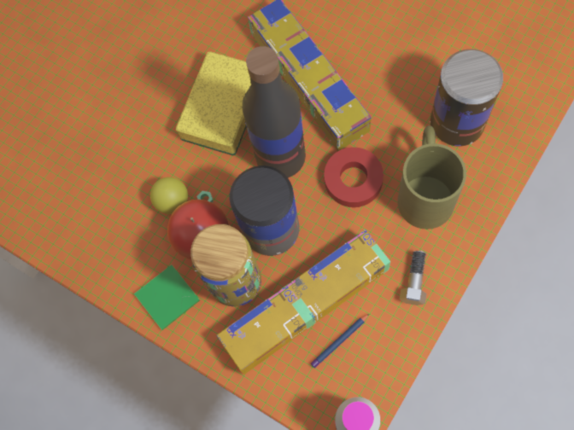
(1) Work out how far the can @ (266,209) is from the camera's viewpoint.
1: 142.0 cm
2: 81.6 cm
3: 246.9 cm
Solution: 2
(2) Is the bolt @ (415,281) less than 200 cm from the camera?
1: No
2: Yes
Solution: 2
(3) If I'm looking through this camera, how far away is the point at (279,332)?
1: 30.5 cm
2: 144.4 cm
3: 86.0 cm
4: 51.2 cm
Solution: 3
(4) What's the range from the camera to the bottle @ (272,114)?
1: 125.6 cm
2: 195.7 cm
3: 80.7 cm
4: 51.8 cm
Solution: 3
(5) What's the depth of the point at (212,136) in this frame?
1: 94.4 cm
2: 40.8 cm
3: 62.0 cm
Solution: 1
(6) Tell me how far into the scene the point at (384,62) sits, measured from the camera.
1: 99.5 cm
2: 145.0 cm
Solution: 1
